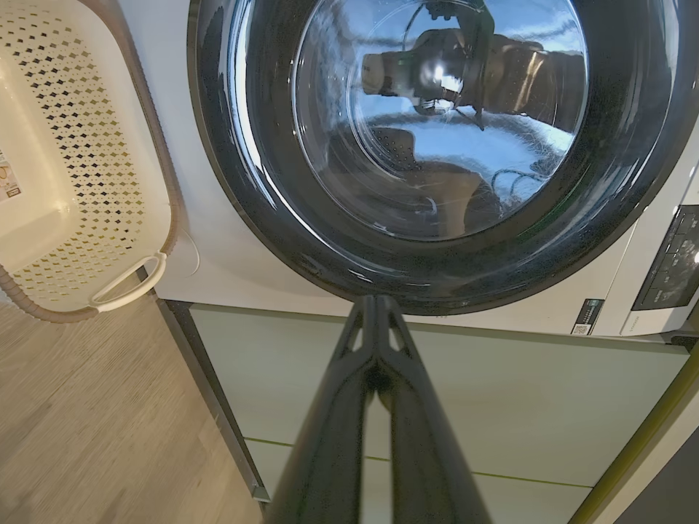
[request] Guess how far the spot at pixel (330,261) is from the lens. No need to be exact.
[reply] roughly 18 inches
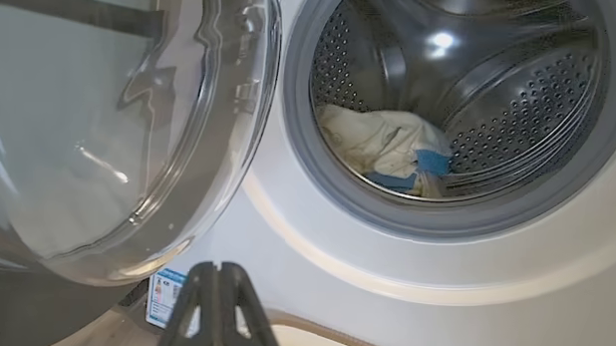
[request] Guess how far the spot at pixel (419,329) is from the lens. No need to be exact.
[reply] roughly 24 inches
